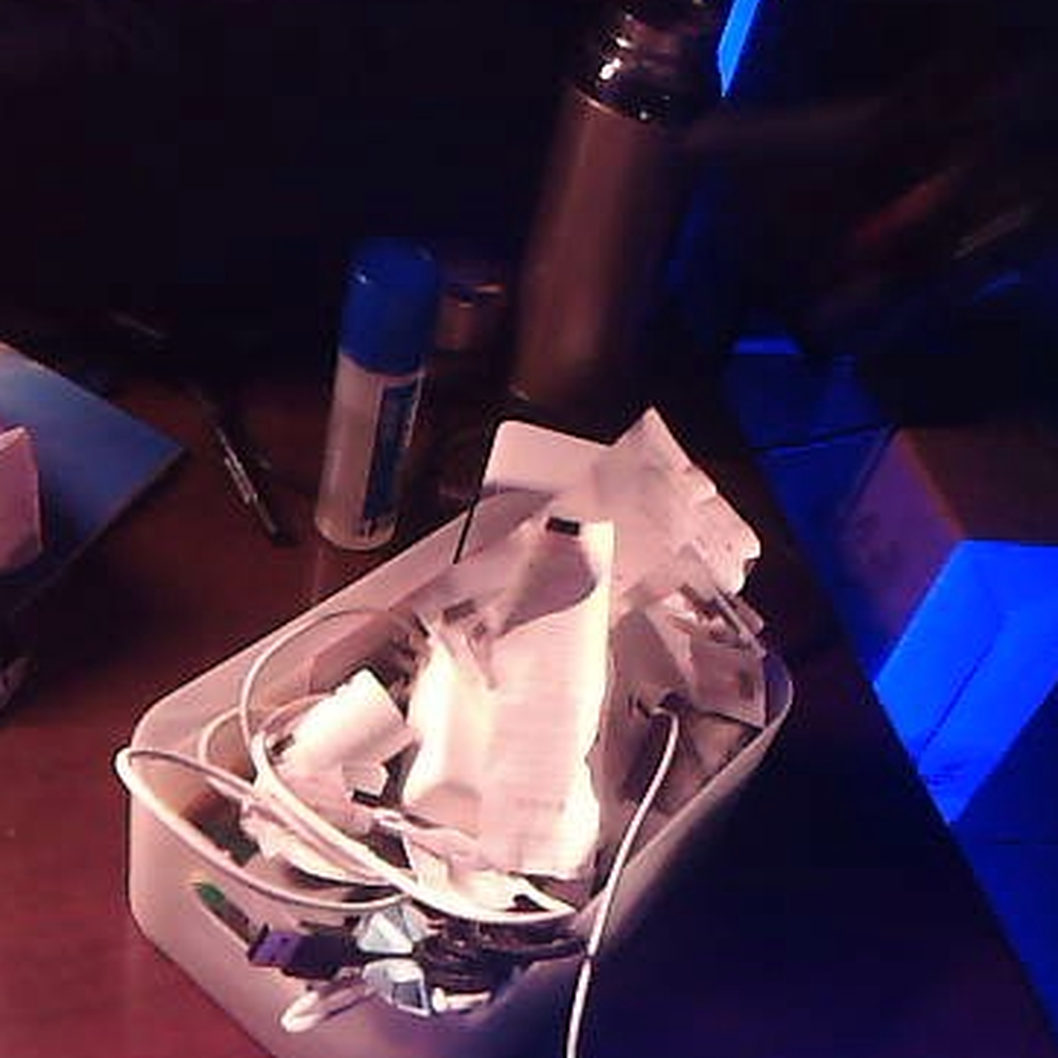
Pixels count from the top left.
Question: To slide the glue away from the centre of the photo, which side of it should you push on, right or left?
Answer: Right

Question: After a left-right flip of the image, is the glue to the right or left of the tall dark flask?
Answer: Right

